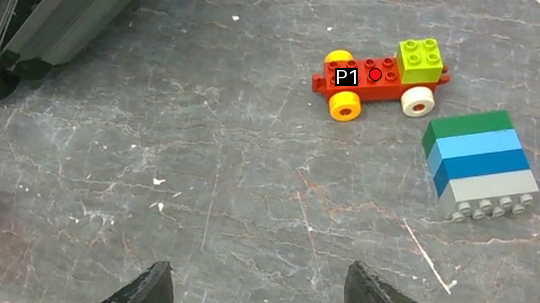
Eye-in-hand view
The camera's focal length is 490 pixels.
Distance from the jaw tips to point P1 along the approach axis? 28.0cm.
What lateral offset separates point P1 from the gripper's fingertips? 9.8cm to the right.
